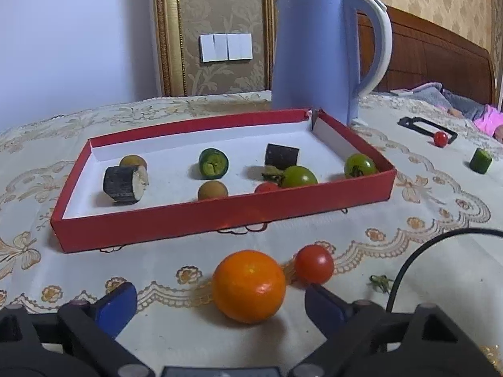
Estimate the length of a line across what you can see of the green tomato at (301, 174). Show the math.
Actual size ≈ 3.2 cm
Endpoints: (279, 178), (314, 173)
Size in pixels = sqrt((314 - 279)^2 + (178 - 173)^2) = 35 px
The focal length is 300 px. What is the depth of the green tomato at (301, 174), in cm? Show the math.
Depth = focal length * actual size / size in pixels = 300 * 3.2 / 35 = 27.4 cm
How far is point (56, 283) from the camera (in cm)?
20.0
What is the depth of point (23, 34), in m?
0.65
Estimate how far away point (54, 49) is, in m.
0.72
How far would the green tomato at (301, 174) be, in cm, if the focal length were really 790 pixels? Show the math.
Depth = focal length * actual size / size in pixels = 790 * 3.2 / 35 = 72.2 cm
